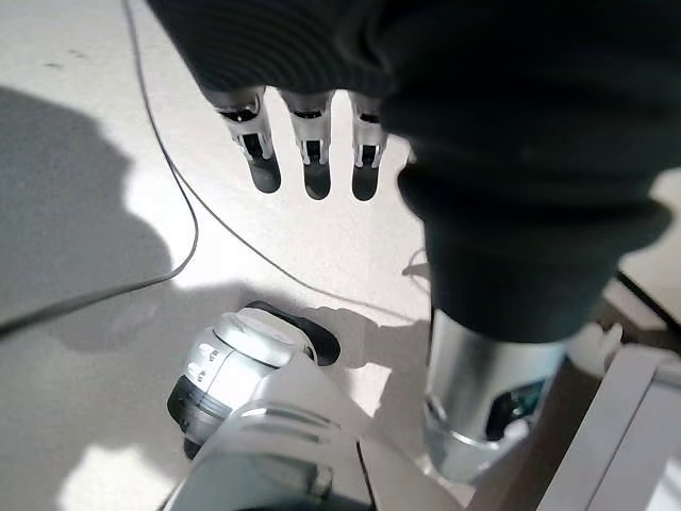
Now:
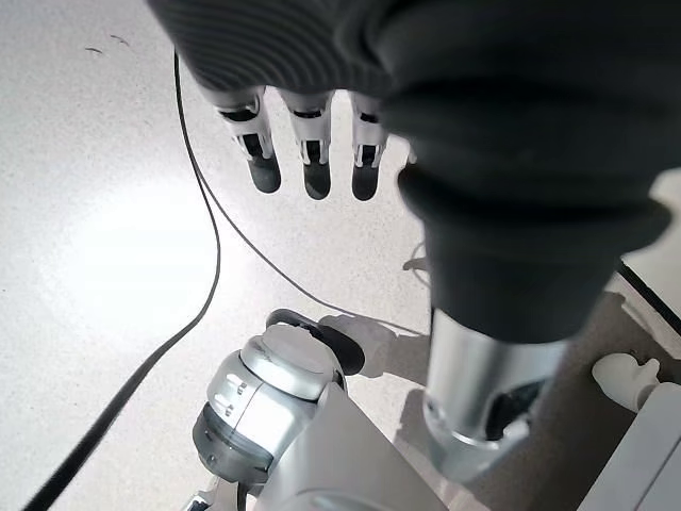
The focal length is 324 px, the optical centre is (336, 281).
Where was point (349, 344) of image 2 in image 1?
[326, 334]
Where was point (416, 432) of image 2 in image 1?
[398, 413]
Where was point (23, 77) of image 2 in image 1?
out of view
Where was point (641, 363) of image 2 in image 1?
[605, 329]
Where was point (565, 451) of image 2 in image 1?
[542, 422]
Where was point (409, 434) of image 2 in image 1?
[391, 418]
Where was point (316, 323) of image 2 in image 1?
[292, 316]
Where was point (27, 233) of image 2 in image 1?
out of view
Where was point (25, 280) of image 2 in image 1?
out of view
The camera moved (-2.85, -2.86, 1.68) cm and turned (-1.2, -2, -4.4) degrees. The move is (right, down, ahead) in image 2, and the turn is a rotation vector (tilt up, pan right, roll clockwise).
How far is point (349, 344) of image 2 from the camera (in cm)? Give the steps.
Match in image 1: (326, 334)
Lens distortion: small
Corrected for the turn = (326, 334) rotated by (1.2, 2, 4.4) degrees = (334, 327)
Shift in y = 327 - 344 = -17 px
Pixels from centre = 327 - 281 = 46 px
Depth = (focal length · move down - pixels from centre · move ahead) / shift = (324 · (-2.86) - 46 · 1.68) / (-17) = (-926.64 - 77.28) / (-17) = -1003.92 / (-17) = 59.1 cm
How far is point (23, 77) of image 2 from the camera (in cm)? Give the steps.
Match in image 1: out of view, so can't triangulate
Depth ≈ 56.0 cm
